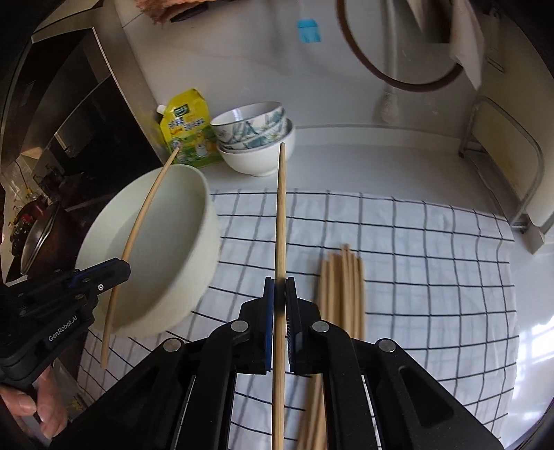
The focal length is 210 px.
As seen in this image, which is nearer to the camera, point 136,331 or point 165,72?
point 136,331

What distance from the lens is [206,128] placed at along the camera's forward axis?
38.2cm

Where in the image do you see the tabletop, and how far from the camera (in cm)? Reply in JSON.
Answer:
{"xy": [381, 162], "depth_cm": 34.3}

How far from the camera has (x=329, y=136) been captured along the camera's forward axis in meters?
0.384

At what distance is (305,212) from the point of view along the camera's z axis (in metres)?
0.293

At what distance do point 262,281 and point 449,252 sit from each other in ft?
0.835

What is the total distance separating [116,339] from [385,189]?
1.635ft

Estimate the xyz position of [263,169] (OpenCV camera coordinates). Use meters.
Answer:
(-0.024, -0.108, 0.332)

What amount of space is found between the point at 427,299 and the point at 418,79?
0.357 meters

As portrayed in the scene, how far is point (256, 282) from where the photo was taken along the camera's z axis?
25.7 cm

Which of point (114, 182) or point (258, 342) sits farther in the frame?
point (114, 182)

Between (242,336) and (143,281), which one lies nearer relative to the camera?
(242,336)

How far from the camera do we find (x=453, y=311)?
178mm

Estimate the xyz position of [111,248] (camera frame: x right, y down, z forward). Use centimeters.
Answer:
(-32.3, 2.4, 32.0)

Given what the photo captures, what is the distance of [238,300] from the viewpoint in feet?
0.810

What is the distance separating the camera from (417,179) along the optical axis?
30.6 cm

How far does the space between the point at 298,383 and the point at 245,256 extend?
0.172 m

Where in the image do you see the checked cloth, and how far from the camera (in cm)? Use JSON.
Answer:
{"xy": [432, 270], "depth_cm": 21.4}

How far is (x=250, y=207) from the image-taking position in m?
0.320
